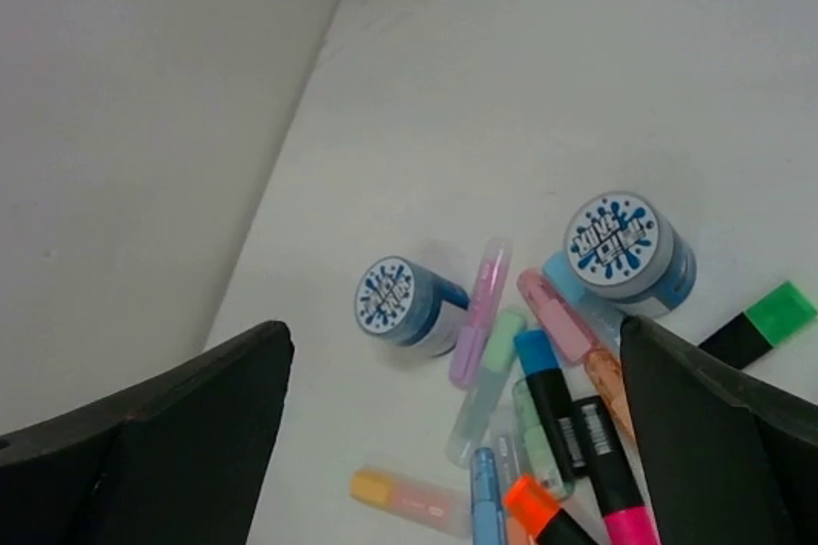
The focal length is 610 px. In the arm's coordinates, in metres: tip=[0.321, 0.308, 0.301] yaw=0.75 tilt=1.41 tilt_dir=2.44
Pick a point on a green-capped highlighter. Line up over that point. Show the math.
Green-capped highlighter: at (470, 426)
Spot straight below the gripper: (737, 470)
Gap right in the picture ≈ -0.178 m
Gap up in the picture ≈ 0.047 m
Picture right, in the arm's axes = (cos(yaw), sin(yaw)) = (cos(0.75), sin(0.75)) = (0.732, 0.682)
Picture up, in the arm's axes = (-sin(yaw), cos(yaw)) = (-0.682, 0.732)
Move = gap right × picture right + gap up × picture up = -0.178 × (0.732, 0.682) + 0.047 × (-0.682, 0.732) = (-0.162, -0.087) m
Target = tip + move = (0.321, 0.308) + (-0.162, -0.087) = (0.159, 0.221) m
Distance to move = √((-0.162)² + (-0.087)²) = 0.184 m
Lined up before moving (within 0.02 m)? 0.184 ≥ 0.02, so no
